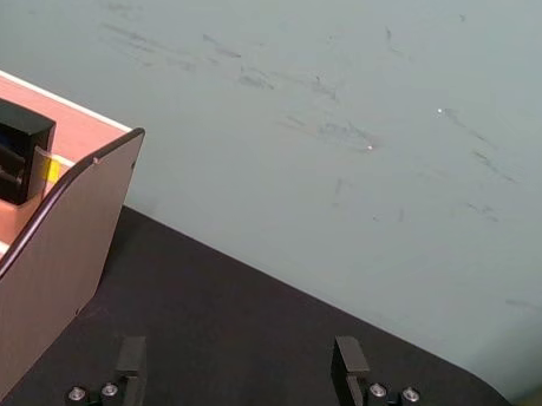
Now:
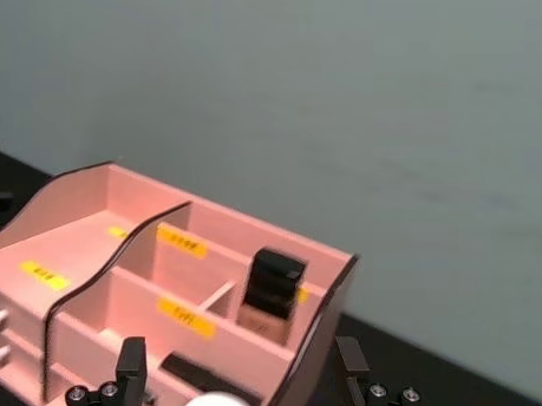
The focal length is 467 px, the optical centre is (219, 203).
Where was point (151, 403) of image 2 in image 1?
out of view
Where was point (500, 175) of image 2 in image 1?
[323, 59]
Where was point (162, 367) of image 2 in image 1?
out of view
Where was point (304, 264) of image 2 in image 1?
[49, 126]
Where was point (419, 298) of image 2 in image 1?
[229, 202]
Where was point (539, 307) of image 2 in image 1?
[346, 212]
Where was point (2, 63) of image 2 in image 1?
out of view
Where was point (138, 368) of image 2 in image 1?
on the gripper
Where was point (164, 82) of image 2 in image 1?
out of view
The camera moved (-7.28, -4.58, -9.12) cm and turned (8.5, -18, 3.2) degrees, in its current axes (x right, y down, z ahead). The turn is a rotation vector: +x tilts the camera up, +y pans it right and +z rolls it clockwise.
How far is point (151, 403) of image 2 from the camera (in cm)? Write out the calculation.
In image 1: out of view, so can't triangulate
Depth by eye ≈ 30.2 cm
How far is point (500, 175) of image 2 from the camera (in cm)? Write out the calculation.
In image 1: (323, 59)
Lens distortion: small
With the camera's turn undone = (323, 59) rotated by (-8.5, 18, -3.2) degrees = (480, 109)
Parallax in y = 109 - 175 = -66 px
Pixels from centre = 109 - 203 = -94 px
Depth = (focal length · move down - pixels from centre · move ahead) / parallax = (467 · (-4.58) - (-94) · (-9.12)) / (-66) = (-2138.86 - 857.28) / (-66) = -2996.14 / (-66) = 45.4 cm
